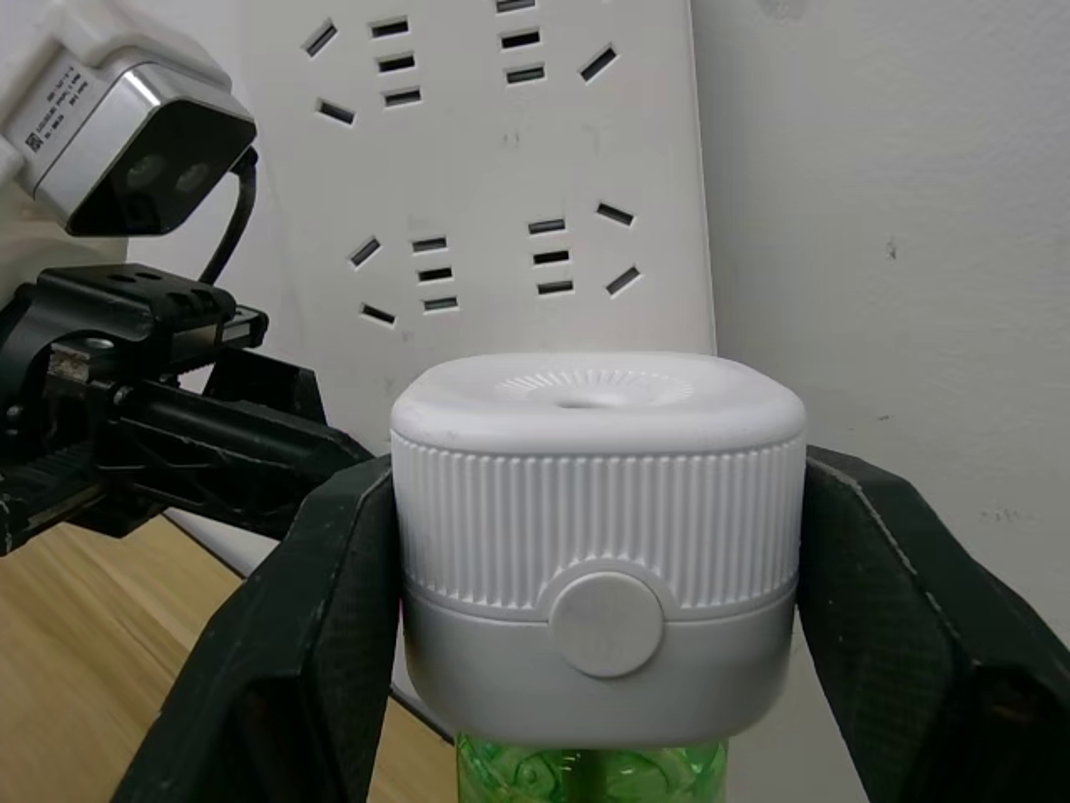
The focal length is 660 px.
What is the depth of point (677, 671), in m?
0.077
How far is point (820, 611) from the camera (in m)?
0.082
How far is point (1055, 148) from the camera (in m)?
0.129
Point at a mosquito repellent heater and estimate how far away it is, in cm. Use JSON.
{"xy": [592, 504], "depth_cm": 7.3}
